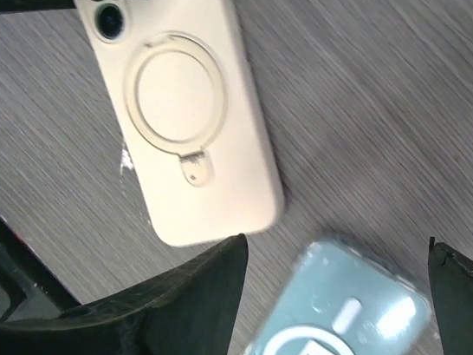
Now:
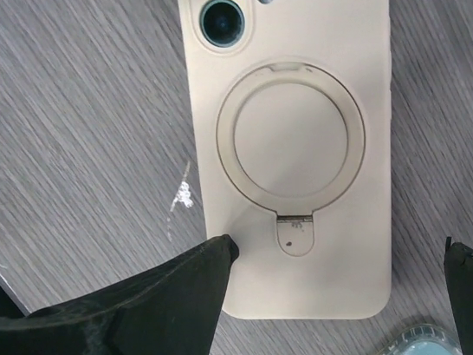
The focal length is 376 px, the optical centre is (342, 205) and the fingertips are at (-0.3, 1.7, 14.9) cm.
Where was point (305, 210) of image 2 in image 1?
[197, 147]
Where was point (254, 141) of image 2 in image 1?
[151, 104]
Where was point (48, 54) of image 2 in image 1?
[21, 78]
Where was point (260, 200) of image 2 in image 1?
[165, 147]
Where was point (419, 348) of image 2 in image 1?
[319, 251]
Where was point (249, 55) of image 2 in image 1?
[133, 39]
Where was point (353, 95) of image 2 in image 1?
[207, 49]
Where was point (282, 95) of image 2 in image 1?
[161, 63]
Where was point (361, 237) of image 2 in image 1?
[242, 160]
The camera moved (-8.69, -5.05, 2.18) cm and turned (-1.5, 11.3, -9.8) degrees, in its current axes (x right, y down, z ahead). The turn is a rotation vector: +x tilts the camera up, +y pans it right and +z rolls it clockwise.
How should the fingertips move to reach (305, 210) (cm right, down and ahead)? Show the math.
Match in image 1: (197, 147)
Lens distortion: small
Without the rotation = (197, 147) rotated by (1.5, -11.3, 9.8) degrees = (118, 97)
Parallax in x = 118 - 305 = -187 px
Pixels from centre = 118 - 342 = -224 px
Depth = (focal length · move right - pixels from centre · move ahead) / parallax = (376 · (-8.69) - (-224) · 2.18) / (-187) = (-3267.44 - (-488.32)) / (-187) = -2779.12 / (-187) = 14.9 cm
Right of the camera = (x - centre x) · depth / focal length = (305 - 342) · 14.9 / 376 = -1.5 cm
Down from the camera = (y - centre y) · depth / focal length = (210 - 205) · 14.9 / 376 = 0.2 cm
From the fingertips = (right, down, depth) - fingertips = (-1.5, 0.2, 14.9) - (-0.3, 1.7, 14.9) = (-1.2, -1.5, 0.0) cm
Would closing now pinch that exact spot? maybe
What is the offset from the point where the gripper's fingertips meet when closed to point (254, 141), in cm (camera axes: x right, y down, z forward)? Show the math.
Match in image 1: (151, 104)
Lens distortion: small
Without the rotation = (151, 104) rotated by (1.5, -11.3, 9.8) degrees = (69, 37)
Parallax in x = 69 - 254 = -185 px
Pixels from centre = 69 - 342 = -273 px
Depth = (focal length · move right - pixels from centre · move ahead) / parallax = (376 · (-8.69) - (-273) · 2.18) / (-185) = (-3267.44 - (-595.14)) / (-185) = -2672.3 / (-185) = 14.4 cm
Right of the camera = (x - centre x) · depth / focal length = (254 - 342) · 14.4 / 376 = -3.4 cm
Down from the camera = (y - centre y) · depth / focal length = (141 - 205) · 14.4 / 376 = -2.5 cm
From the fingertips = (right, down, depth) - fingertips = (-3.4, -2.5, 14.4) - (-0.3, 1.7, 14.9) = (-3.1, -4.2, -0.5) cm
Would closing now pinch that exact spot? no
